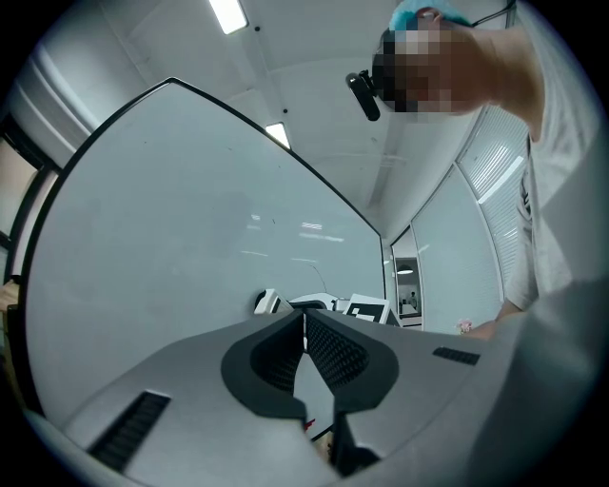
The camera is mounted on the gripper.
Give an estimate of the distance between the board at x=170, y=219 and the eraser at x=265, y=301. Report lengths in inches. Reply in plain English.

distance from the board at x=170, y=219 to the eraser at x=265, y=301 is roughly 7.9 inches

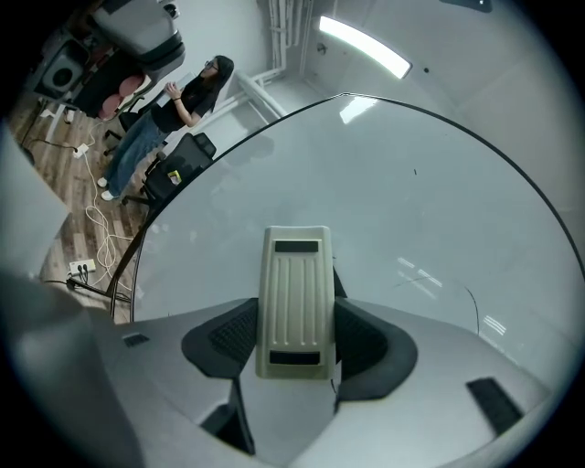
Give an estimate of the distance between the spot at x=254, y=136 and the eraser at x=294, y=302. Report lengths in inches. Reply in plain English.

distance from the spot at x=254, y=136 to the eraser at x=294, y=302 is roughly 17.5 inches

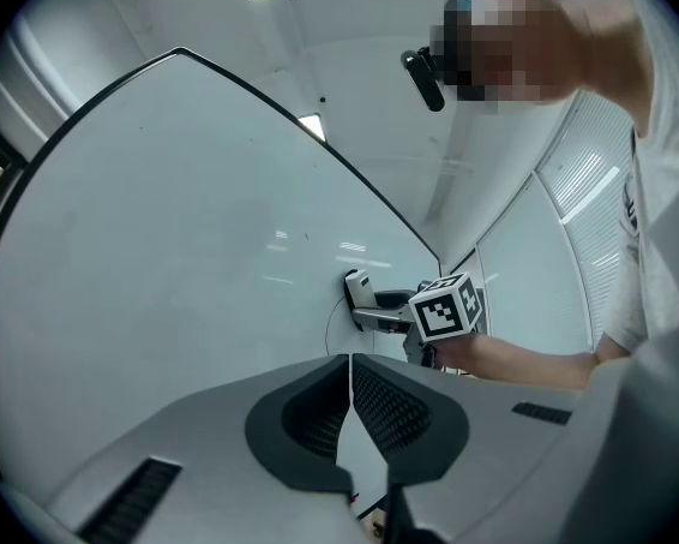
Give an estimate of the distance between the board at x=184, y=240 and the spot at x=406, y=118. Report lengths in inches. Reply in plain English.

distance from the board at x=184, y=240 to the spot at x=406, y=118 is roughly 90.8 inches

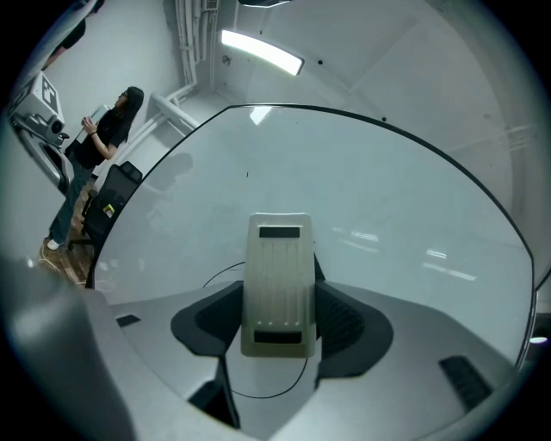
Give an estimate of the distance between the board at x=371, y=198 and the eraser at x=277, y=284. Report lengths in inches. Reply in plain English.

distance from the board at x=371, y=198 to the eraser at x=277, y=284 is roughly 5.6 inches

